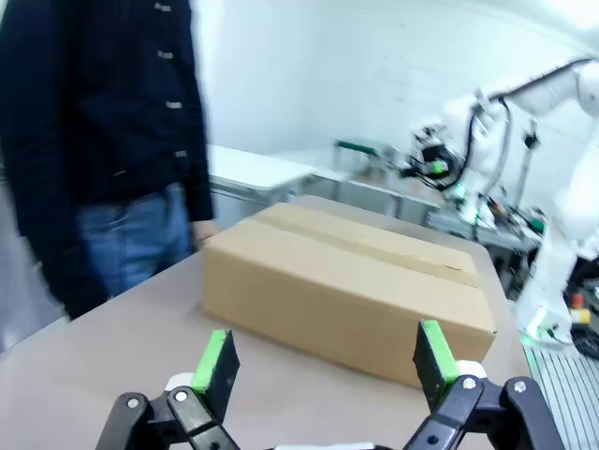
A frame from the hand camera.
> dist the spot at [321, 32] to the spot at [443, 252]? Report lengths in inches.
My estimate is 152.2 in.
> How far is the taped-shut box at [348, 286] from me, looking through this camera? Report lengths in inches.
Close to 14.0 in.
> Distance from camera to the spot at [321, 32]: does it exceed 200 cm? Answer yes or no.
Yes
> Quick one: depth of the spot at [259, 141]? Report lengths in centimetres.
Its depth is about 263.8 cm.
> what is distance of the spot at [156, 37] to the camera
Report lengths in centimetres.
The depth is 46.6 cm.
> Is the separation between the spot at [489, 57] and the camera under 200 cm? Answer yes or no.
No
